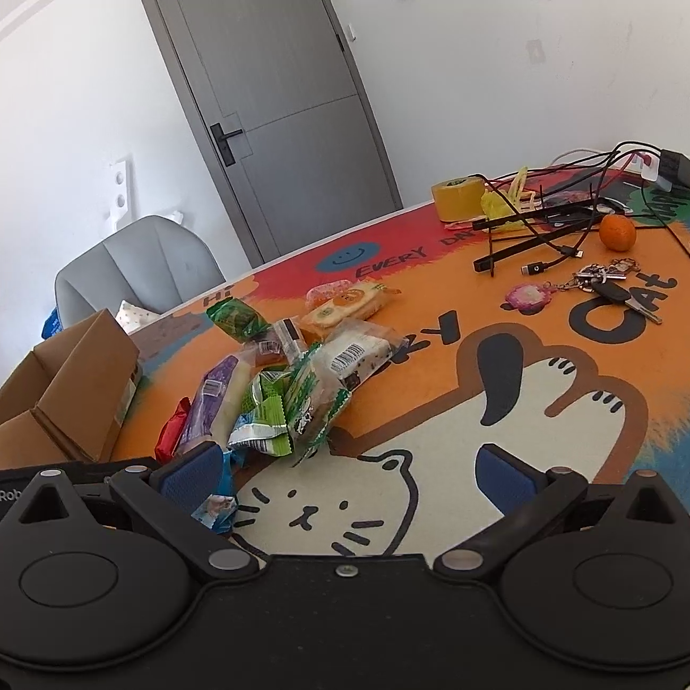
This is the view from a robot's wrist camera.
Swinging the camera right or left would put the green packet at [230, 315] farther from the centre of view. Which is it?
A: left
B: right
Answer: B
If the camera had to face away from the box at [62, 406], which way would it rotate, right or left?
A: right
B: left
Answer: A
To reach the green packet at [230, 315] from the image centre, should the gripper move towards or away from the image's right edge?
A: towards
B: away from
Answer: B
